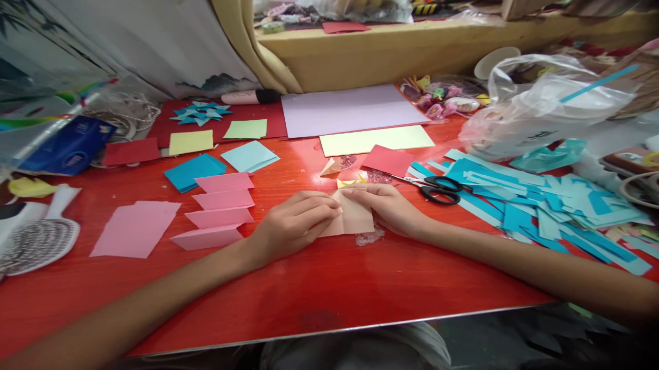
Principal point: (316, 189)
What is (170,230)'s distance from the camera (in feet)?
0.759

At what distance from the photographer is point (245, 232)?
8.44 inches

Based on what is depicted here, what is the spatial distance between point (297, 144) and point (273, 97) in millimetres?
225

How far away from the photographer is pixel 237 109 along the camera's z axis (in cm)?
39.8

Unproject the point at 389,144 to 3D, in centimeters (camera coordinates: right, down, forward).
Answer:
(13.6, -11.2, 30.5)

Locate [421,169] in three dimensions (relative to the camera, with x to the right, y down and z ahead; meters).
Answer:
(0.176, -0.043, 0.275)

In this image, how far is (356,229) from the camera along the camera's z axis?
0.202 meters

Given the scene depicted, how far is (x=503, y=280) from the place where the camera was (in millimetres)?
182

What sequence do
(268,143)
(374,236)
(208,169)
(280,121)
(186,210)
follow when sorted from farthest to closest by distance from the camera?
(280,121) > (268,143) > (208,169) > (186,210) > (374,236)

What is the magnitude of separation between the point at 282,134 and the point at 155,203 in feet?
0.888

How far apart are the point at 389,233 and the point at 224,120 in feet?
1.472

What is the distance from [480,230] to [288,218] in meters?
0.258

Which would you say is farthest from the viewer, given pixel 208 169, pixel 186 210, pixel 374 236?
pixel 208 169

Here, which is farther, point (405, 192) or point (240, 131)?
point (240, 131)

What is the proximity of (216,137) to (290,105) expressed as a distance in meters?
0.196

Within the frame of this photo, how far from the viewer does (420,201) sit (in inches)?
9.53

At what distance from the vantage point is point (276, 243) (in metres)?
0.158

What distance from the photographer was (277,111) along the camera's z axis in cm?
38.7

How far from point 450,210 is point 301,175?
0.766 feet

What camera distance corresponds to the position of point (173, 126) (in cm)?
34.7

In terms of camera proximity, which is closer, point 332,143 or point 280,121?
point 332,143

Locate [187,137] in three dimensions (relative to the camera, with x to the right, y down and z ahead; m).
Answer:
(-0.265, -0.141, 0.333)

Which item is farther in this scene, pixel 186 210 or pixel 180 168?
pixel 180 168
